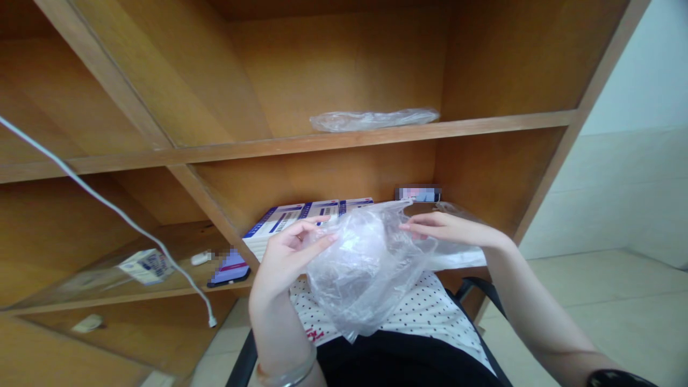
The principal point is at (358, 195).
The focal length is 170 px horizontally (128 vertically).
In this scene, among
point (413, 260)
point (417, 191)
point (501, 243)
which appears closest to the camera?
point (501, 243)

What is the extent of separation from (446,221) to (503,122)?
187mm

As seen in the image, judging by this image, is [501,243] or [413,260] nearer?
[501,243]

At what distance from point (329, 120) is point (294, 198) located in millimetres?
411

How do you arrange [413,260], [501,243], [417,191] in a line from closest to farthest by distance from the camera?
[501,243], [413,260], [417,191]

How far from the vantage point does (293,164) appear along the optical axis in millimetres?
597

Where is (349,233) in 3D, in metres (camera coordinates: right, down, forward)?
(-0.012, 0.069, 0.242)

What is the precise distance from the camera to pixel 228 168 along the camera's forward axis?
298 mm

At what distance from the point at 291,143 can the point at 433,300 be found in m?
0.529

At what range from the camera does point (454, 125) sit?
0.738 ft

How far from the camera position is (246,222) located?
0.323 meters

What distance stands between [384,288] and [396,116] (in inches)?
14.41

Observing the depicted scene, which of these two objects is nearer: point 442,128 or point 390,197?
point 442,128

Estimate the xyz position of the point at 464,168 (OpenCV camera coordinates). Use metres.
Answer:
(0.294, -0.101, 0.488)

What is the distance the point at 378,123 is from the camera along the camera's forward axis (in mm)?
290

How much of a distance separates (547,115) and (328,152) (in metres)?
0.506

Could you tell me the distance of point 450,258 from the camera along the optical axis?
35.6 centimetres

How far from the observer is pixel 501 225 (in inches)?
15.33

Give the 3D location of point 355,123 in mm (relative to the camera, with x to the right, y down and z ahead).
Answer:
(-5, -172, 314)

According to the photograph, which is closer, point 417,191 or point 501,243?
point 501,243

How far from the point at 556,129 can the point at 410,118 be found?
0.209 meters

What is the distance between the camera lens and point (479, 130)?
0.233m

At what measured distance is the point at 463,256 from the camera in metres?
0.363
